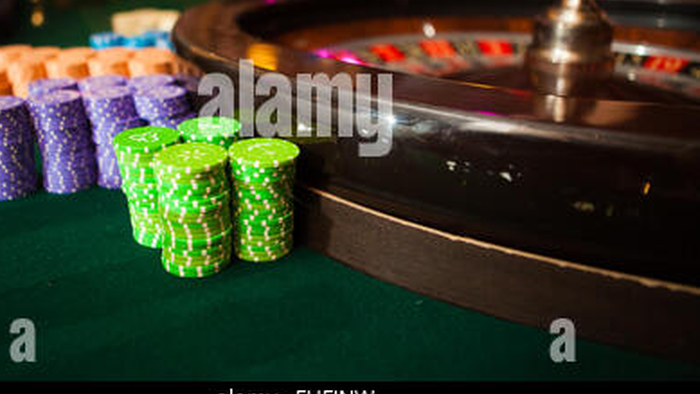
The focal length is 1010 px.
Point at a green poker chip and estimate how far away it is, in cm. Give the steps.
Location: (263, 153)
Opposite edges: (229, 153), (299, 153)
Size in the image = 299 - 229 = 70 px
Real size ≈ 4.1 cm
Depth = focal length * real size / size in the image = 1010 * 4.1 / 70 = 59.2 cm
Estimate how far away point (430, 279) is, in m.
0.56
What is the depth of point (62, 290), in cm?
56.7
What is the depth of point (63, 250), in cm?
60.4
